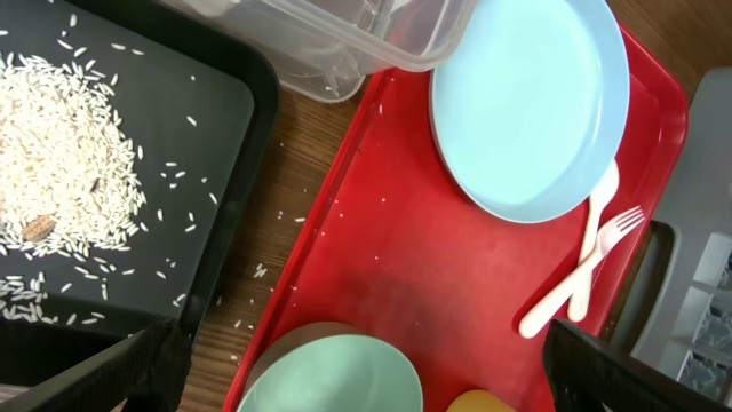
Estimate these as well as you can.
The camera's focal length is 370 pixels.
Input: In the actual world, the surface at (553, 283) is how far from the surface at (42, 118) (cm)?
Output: 37.4 centimeters.
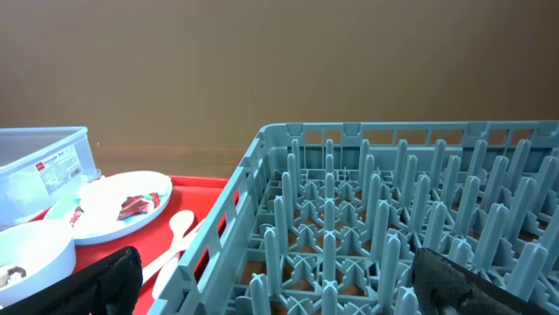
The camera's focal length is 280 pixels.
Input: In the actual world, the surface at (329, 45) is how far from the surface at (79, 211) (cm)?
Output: 51.0 centimeters.
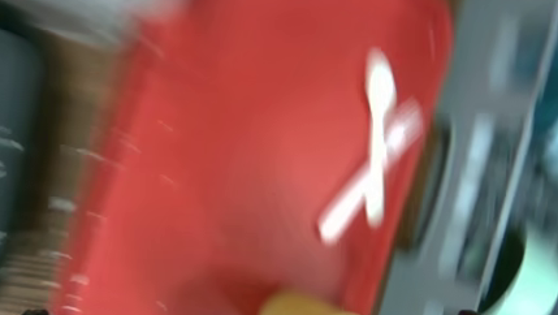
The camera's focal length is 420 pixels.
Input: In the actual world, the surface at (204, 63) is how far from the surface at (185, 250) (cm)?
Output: 15.2 centimeters.
